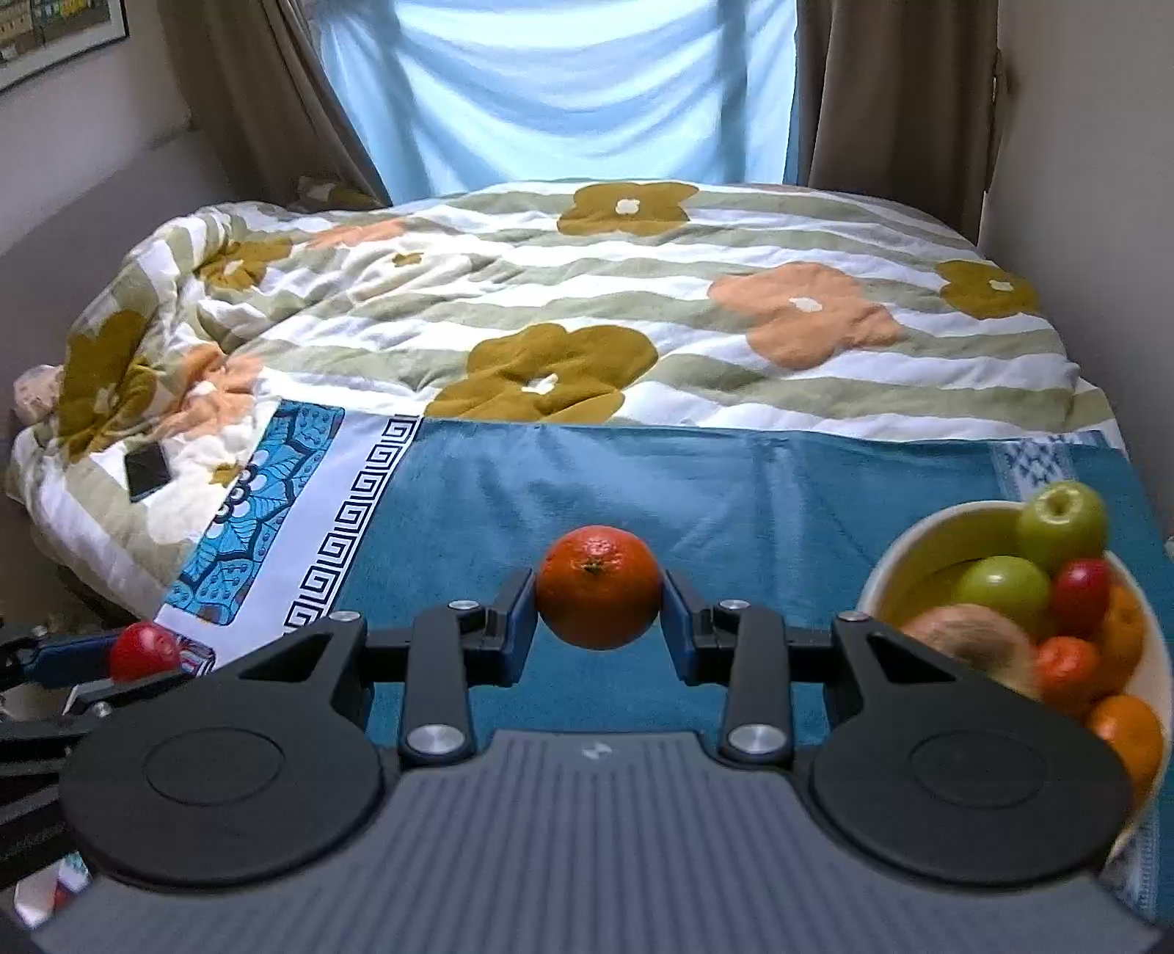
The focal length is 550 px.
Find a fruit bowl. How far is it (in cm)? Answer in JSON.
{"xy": [915, 577], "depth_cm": 22.6}
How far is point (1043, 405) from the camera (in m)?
0.544
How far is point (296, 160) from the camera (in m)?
1.318
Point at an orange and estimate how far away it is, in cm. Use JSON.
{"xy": [596, 588], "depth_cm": 11.9}
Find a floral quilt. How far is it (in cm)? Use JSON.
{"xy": [560, 303], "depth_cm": 80.3}
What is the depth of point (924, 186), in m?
1.089
